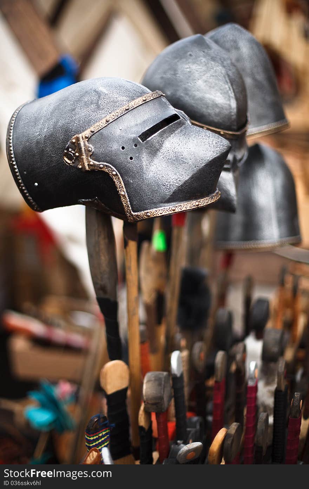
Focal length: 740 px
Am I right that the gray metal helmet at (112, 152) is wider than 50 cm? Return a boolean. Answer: False
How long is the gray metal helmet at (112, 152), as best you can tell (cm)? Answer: 32.2 cm
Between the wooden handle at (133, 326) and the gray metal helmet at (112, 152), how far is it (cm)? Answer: 31.6 cm
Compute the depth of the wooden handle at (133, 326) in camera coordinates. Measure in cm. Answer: 124.0 cm
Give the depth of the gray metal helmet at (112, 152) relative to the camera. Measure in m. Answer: 1.083 m
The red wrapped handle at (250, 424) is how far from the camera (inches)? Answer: 44.8 in
